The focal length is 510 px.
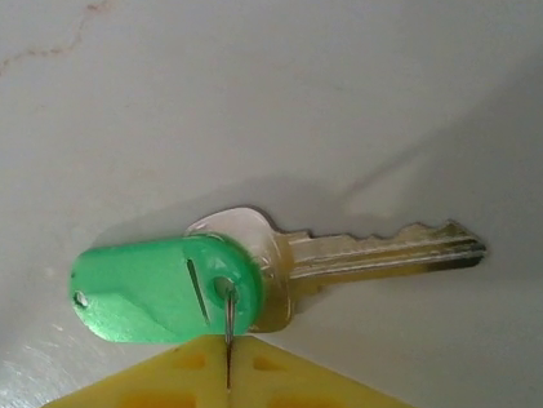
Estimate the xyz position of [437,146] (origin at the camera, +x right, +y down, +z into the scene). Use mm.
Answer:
(25, -9, 80)

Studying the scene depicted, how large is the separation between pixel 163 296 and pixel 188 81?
0.043m

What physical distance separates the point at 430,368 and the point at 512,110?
46 millimetres

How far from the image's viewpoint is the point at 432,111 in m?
0.079

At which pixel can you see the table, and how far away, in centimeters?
(537, 63), 7.3 centimeters

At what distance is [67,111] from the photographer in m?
0.103

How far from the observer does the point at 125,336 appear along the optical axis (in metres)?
0.110

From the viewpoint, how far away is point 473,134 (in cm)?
7.8

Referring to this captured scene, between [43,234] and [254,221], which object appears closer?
[254,221]

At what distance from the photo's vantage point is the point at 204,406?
0.224 feet

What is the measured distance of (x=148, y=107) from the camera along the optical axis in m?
0.096

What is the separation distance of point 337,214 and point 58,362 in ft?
0.281

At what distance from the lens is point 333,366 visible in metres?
0.099

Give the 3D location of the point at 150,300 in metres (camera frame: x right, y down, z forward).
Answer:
(-0.025, 0.020, 0.104)

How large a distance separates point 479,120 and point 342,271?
3.3 cm

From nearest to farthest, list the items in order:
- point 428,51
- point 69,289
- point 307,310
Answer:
point 428,51, point 307,310, point 69,289

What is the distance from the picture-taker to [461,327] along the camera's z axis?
0.088m
